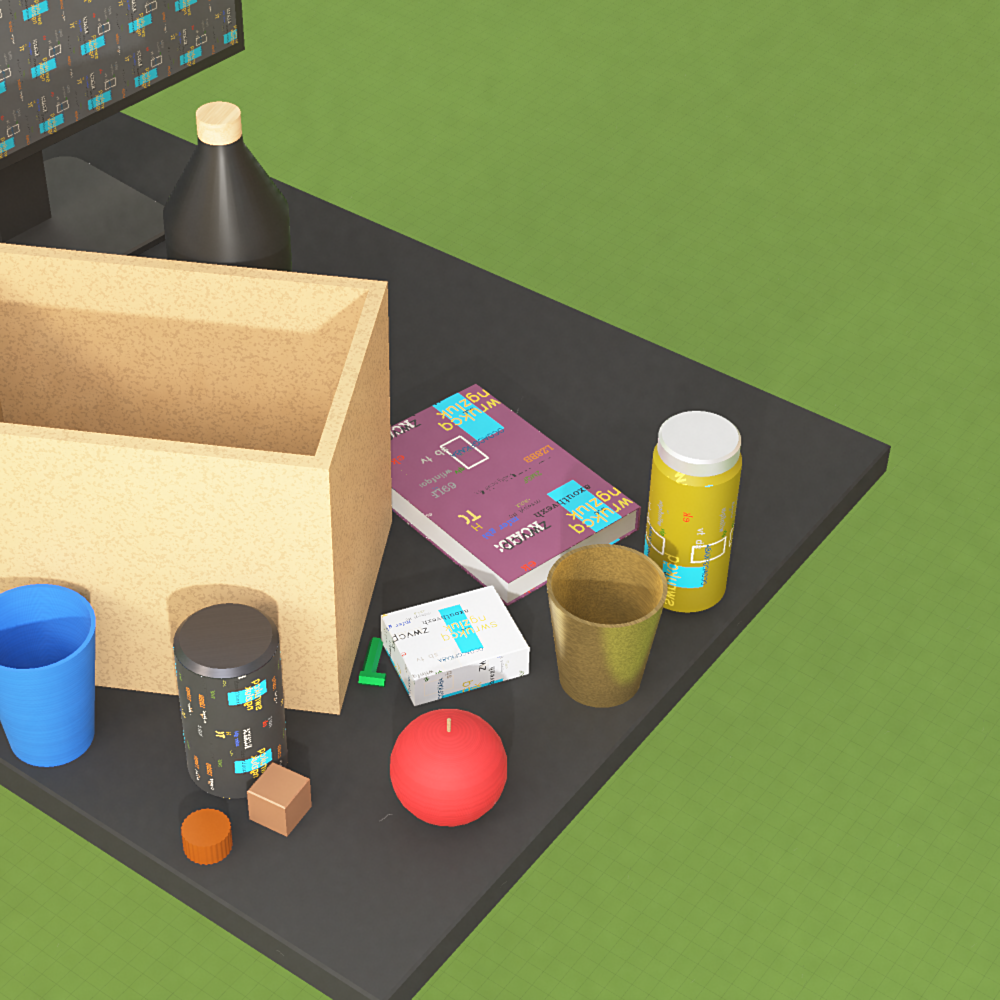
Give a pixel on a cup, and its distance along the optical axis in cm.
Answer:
(53, 693), 130.0 cm

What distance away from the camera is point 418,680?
138.6 centimetres

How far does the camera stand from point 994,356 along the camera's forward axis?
2.934 meters

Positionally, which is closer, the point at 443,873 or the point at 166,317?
the point at 443,873

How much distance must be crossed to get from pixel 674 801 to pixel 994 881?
35.8cm

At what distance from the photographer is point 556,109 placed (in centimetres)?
342.2

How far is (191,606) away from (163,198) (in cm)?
63.4

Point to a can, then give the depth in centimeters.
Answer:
(230, 697), 126.8 centimeters

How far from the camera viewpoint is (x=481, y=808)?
1.295 metres

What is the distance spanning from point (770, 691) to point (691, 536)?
1.048m

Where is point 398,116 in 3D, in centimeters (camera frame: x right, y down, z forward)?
(-16.8, -63.6, 339.4)

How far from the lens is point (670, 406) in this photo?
165.5cm

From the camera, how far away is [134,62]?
1799 mm

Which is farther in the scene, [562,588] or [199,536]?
[562,588]

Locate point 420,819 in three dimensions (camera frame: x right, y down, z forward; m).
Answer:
(-0.052, 0.207, 1.328)

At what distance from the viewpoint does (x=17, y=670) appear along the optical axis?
4.196 feet

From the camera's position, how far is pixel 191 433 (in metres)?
1.500

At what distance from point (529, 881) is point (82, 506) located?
1042 mm
